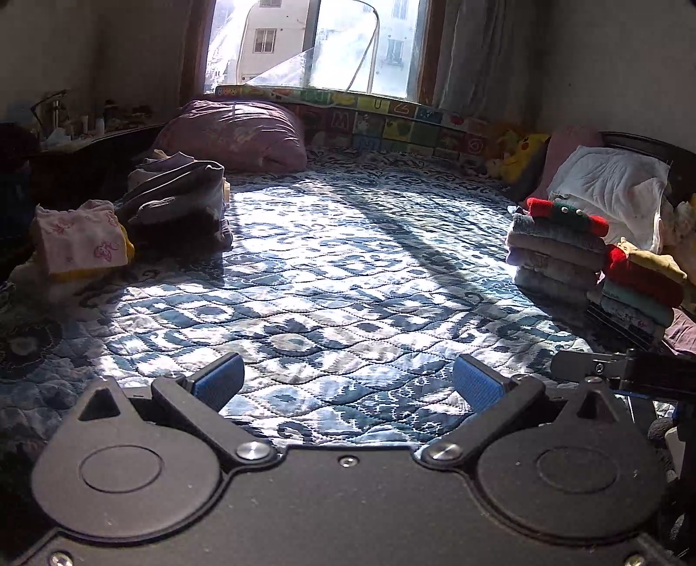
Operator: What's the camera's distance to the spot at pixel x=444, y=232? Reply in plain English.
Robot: It's roughly 90.0 cm from the lens.
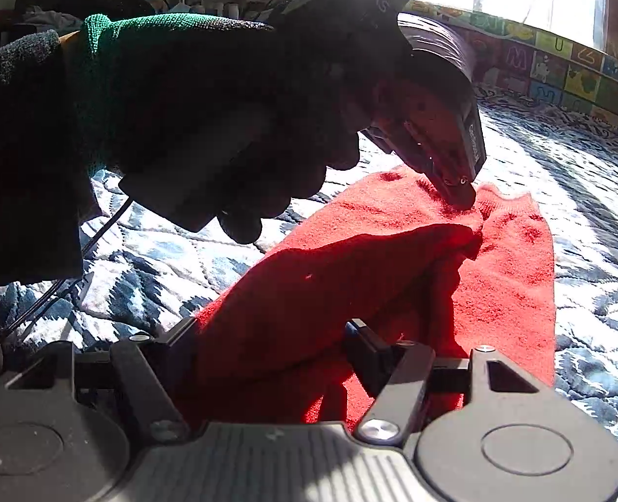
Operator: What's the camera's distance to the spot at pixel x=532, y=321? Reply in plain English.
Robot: It's roughly 19.1 cm from the lens.
